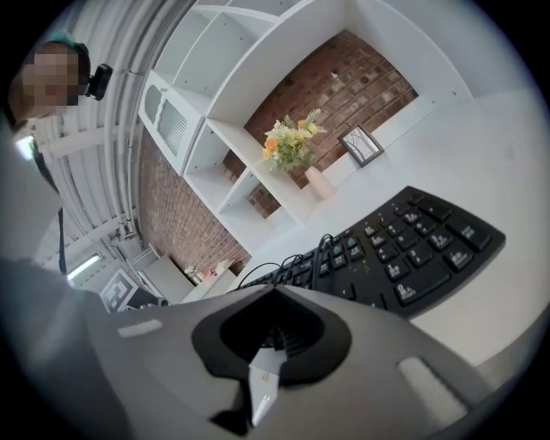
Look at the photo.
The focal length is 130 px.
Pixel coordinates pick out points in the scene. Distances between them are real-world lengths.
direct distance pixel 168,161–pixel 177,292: 187.7 cm
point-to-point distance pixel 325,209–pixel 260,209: 47.6 cm
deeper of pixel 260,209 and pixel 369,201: pixel 260,209
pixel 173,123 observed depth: 38.3 cm
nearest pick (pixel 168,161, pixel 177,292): pixel 168,161
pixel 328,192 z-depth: 42.1 cm
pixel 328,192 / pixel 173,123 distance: 68.3 cm
